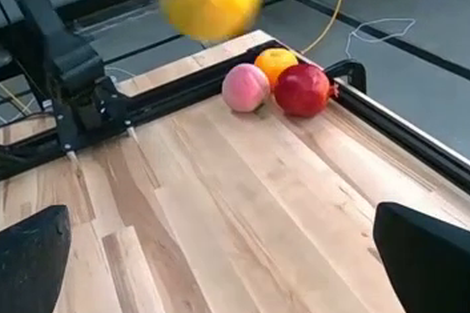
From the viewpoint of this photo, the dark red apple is 633 millimetres away.
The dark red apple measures 82 millimetres across.
